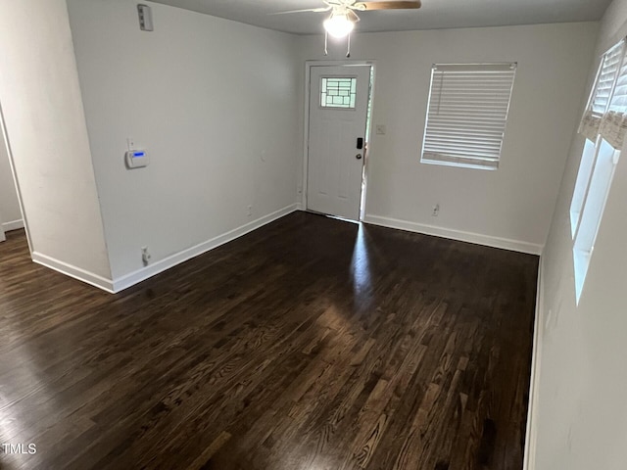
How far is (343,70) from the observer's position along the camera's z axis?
189 inches

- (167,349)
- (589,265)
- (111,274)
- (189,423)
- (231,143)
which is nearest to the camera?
(589,265)

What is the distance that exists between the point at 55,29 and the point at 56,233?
168cm

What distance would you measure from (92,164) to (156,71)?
959mm

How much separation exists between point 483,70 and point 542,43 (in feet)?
1.81

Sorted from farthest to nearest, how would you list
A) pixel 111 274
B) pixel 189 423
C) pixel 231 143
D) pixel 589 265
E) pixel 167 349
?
pixel 231 143, pixel 111 274, pixel 167 349, pixel 189 423, pixel 589 265

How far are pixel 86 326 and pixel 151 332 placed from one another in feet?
1.59

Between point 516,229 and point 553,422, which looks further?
point 516,229

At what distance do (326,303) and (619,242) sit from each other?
235 cm

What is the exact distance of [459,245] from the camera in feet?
14.9

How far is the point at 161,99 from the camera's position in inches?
132

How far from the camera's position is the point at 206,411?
82.4 inches

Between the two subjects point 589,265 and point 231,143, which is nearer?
point 589,265

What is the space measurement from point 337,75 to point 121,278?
342cm

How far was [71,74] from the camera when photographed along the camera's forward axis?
8.92 ft

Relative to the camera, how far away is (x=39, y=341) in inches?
103

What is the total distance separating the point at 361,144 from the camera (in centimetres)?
494

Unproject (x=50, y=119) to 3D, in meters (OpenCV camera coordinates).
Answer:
(-2.01, -0.88, 2.97)

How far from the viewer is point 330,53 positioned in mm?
4801

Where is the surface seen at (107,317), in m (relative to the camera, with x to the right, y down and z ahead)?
(-1.54, 0.62, 2.91)

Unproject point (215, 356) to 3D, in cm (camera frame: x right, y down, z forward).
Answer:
(-64, 79, 252)

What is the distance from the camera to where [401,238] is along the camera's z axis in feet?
15.4
